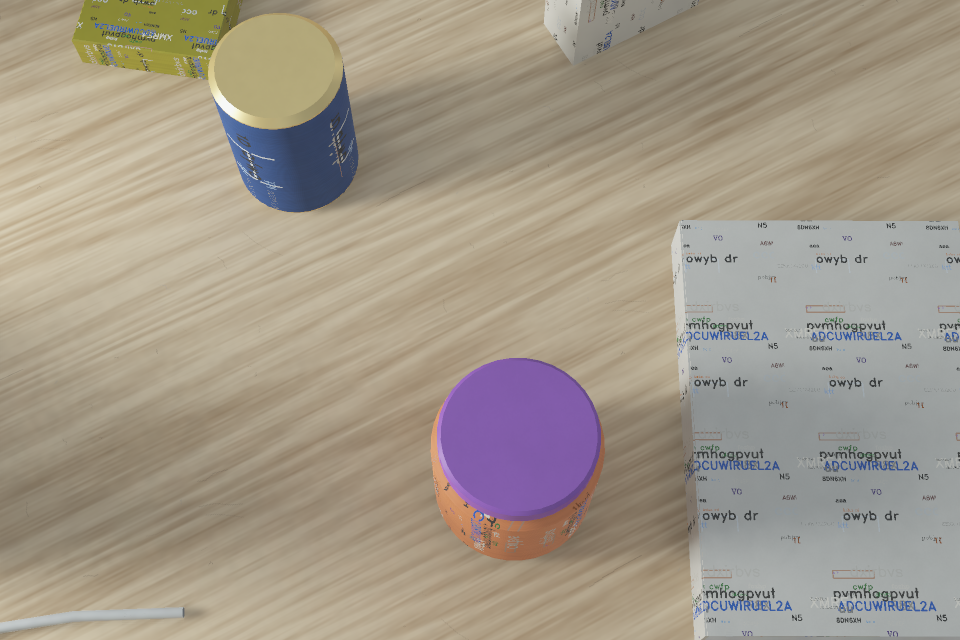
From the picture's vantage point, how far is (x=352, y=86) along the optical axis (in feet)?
2.706

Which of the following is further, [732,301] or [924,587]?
[732,301]

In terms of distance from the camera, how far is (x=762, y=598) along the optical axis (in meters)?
0.672

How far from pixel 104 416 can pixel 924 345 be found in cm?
46.9

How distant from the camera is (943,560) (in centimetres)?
68.0

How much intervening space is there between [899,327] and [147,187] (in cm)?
45.7

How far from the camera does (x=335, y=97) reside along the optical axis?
70.2 centimetres

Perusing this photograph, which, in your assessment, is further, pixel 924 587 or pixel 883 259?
pixel 883 259

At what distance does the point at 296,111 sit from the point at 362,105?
13.3cm

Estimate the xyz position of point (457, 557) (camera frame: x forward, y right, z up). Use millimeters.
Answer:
(714, -12, -132)

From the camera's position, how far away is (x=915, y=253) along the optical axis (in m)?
0.745

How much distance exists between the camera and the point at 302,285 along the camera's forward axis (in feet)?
2.538

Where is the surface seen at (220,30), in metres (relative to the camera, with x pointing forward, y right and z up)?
(0.809, -0.163, 0.182)

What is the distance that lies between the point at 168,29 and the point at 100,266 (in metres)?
0.157

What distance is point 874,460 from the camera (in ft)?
2.295

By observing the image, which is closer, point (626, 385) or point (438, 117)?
point (626, 385)

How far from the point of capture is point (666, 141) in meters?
0.811

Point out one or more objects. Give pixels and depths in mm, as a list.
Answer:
- jar (516,458): 631 mm
